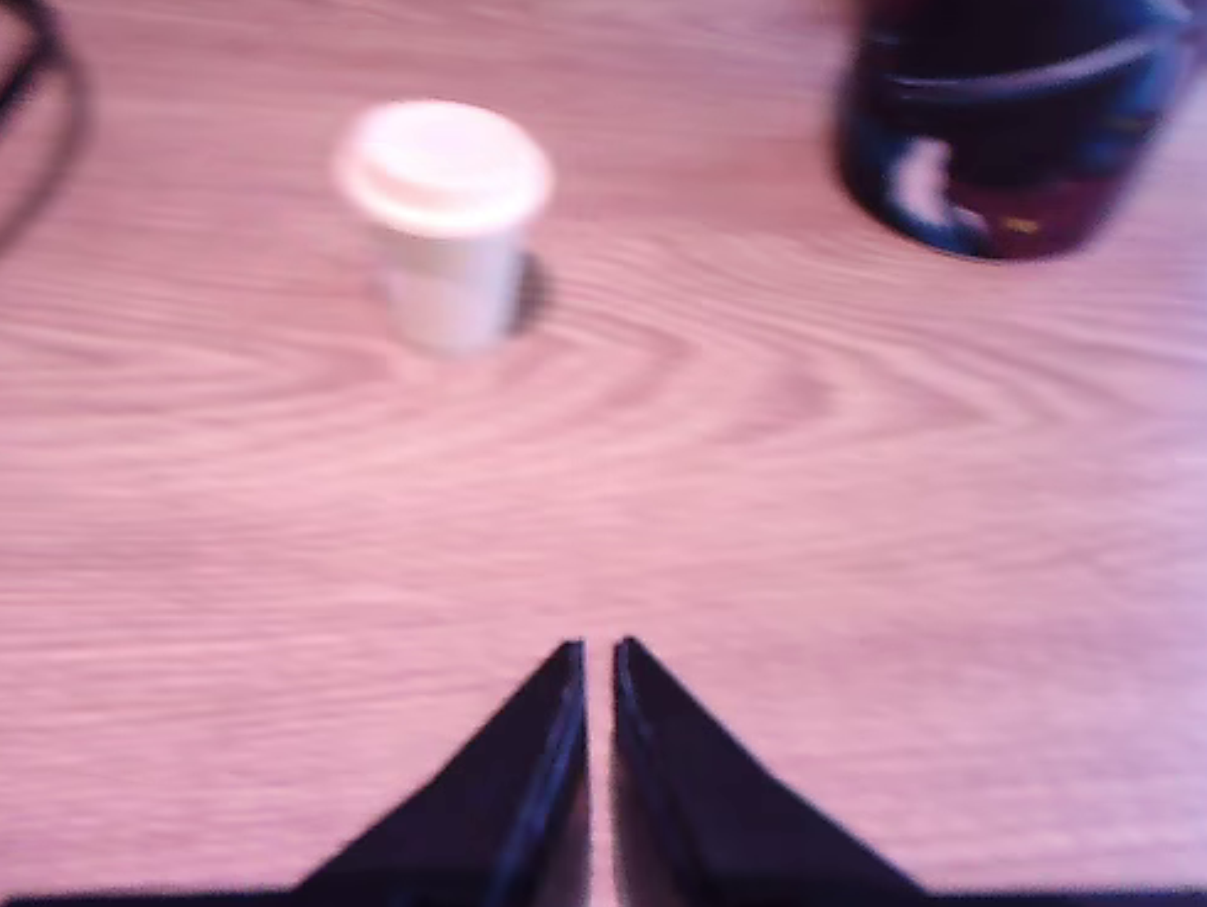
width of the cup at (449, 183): 3.3 centimeters
